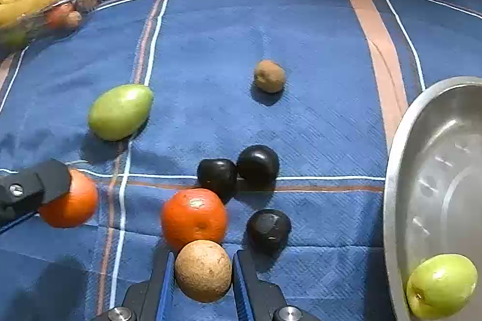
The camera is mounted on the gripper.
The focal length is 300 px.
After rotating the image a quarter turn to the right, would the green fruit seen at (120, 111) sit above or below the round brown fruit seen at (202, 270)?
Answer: Above.
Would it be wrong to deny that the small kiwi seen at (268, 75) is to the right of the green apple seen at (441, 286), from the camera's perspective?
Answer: No.
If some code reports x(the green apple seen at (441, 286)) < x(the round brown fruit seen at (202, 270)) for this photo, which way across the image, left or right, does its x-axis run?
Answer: Left.
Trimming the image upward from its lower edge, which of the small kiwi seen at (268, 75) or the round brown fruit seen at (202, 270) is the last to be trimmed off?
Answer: The small kiwi.
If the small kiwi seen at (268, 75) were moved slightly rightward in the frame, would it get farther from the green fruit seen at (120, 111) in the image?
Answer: Yes.
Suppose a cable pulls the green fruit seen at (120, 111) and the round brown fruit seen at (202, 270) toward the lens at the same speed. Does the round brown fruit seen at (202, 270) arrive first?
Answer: Yes.
